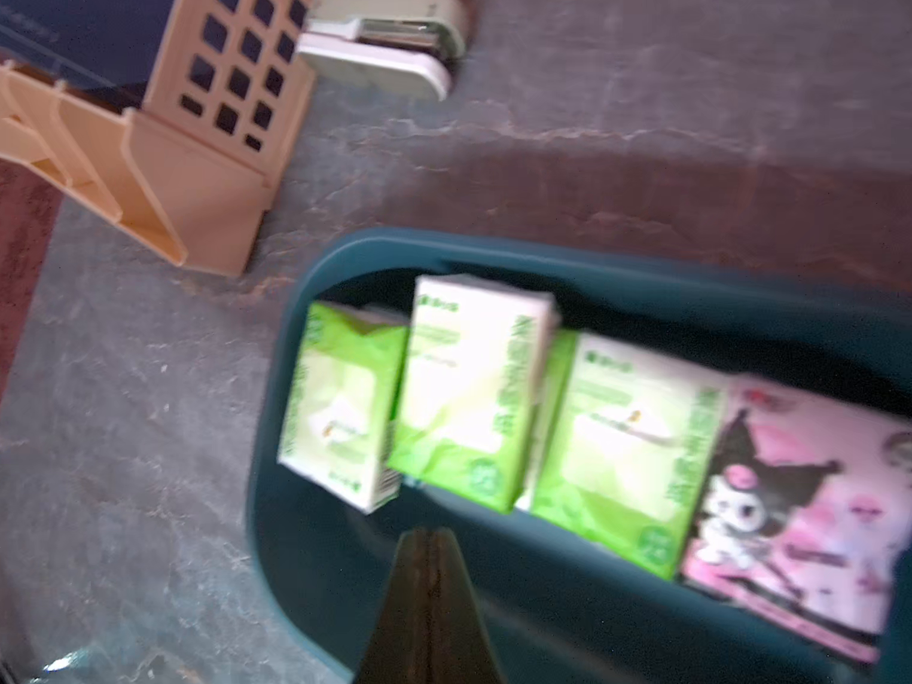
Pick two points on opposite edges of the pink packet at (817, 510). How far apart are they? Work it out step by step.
Real size ≈ 6.8 cm
Opposite edges: (785, 627), (848, 404)
Size in pixels = √((848 - 785)² + (627 - 404)²) = 232 px
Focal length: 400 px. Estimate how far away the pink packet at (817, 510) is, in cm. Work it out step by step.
Distance from the camera = focal length · real size / size in pixels = 400 · 6.8 / 232 = 11.7 cm
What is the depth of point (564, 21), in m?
0.205
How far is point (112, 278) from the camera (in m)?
0.363
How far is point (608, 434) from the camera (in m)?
0.151
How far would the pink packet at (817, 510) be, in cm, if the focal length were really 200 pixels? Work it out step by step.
Distance from the camera = focal length · real size / size in pixels = 200 · 6.8 / 232 = 5.9 cm
